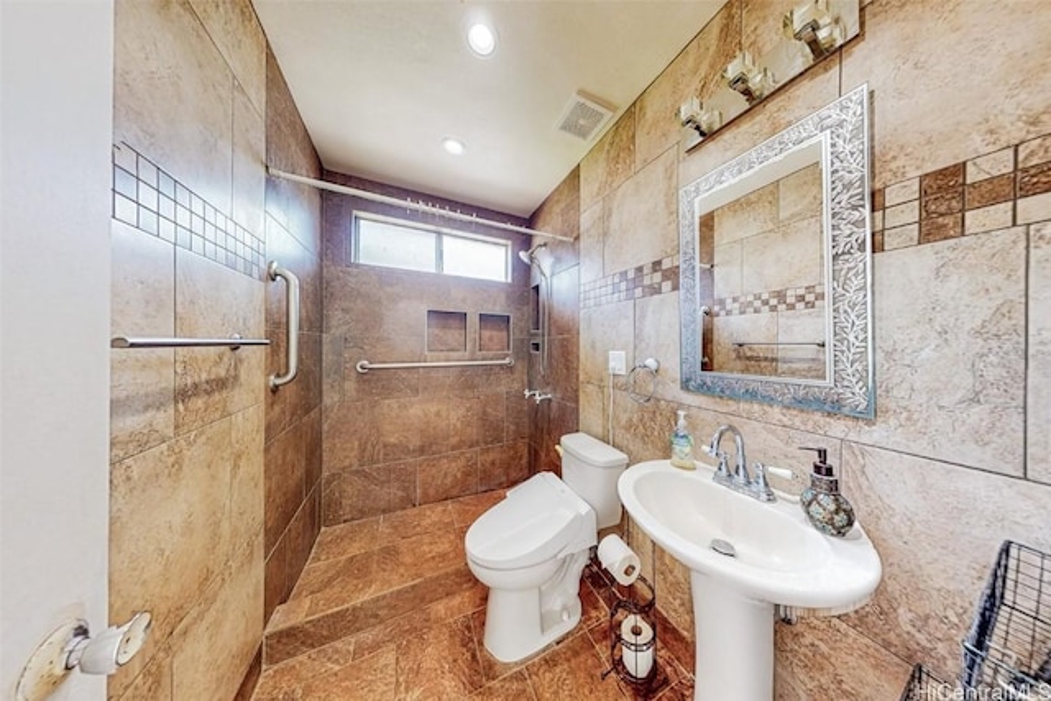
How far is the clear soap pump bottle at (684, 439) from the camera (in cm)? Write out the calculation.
Edge pixels: (682, 409), (682, 469)
Real size ≈ 21.8 cm
Size in pixels = 469 − 409 = 60 px
Focal length ≈ 320 px
Distance = focal length × real size / size in pixels = 320 × 21.8 / 60 = 116.3 cm
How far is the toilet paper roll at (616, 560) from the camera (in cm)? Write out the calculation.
Edge pixels: (600, 541), (637, 578)
Real size ≈ 20.6 cm
Size in pixels = √((637 − 600)² + (578 − 541)²) = 52 px
Distance = focal length × real size / size in pixels = 320 × 20.6 / 52 = 126.8 cm
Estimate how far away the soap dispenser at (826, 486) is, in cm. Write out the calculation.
Edge pixels: (800, 447), (840, 537)
Real size ≈ 23.3 cm
Size in pixels = √((840 − 800)² + (537 − 447)²) = 98 px
Distance = focal length × real size / size in pixels = 320 × 23.3 / 98 = 76.1 cm
